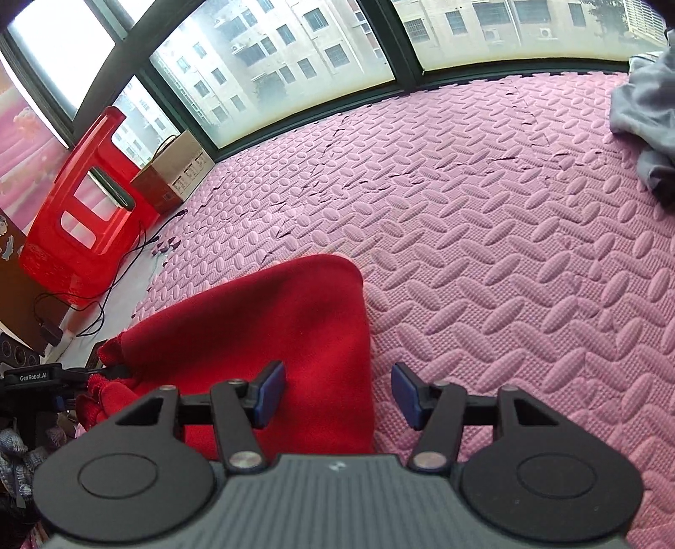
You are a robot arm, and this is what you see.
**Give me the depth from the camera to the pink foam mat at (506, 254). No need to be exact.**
~8 inches

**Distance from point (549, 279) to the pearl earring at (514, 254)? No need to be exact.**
I can't find the pearl earring in this picture.

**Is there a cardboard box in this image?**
yes

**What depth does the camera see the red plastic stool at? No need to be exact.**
~32 inches

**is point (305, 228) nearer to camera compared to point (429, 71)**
yes

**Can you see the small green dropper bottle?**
no

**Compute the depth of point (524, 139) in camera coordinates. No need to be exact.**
~10 inches

